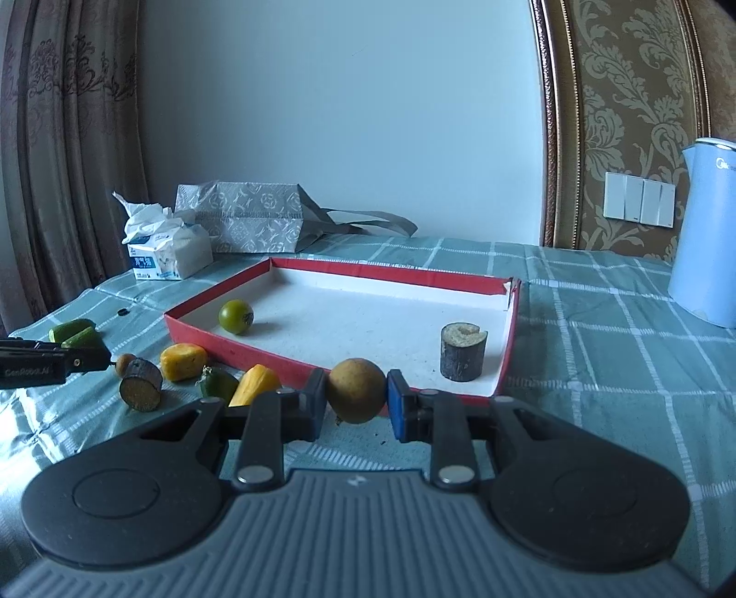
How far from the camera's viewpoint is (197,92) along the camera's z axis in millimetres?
849

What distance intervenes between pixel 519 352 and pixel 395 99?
63.4cm

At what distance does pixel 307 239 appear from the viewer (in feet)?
1.898

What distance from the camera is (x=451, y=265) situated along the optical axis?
1.557 feet

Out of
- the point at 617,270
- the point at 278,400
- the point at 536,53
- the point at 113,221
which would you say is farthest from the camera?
the point at 113,221

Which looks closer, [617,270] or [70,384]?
[70,384]

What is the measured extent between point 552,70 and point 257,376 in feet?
2.186

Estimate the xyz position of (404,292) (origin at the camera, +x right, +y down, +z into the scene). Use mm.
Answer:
(55, -1, 381)

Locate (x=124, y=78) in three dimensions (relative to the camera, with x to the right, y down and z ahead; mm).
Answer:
(-836, -778, 845)

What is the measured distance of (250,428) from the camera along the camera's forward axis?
0.073 m

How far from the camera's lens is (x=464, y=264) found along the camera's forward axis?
477 millimetres

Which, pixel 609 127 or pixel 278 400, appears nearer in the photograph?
pixel 278 400

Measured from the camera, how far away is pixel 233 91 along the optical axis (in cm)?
80.7

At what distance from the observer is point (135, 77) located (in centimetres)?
87.6

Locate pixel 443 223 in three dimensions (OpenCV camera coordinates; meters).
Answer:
(0.199, -0.157, 0.750)

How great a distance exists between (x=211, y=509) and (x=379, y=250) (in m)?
0.526

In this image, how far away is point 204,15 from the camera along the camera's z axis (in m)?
0.732

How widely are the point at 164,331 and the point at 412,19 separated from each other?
2.548 ft

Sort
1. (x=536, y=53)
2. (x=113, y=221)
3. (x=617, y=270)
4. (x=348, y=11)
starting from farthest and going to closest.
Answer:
(x=113, y=221) → (x=348, y=11) → (x=536, y=53) → (x=617, y=270)

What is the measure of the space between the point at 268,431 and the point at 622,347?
33.0 cm

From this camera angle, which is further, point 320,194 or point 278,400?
point 320,194

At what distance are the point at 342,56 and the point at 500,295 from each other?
683 mm

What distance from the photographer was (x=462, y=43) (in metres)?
0.566
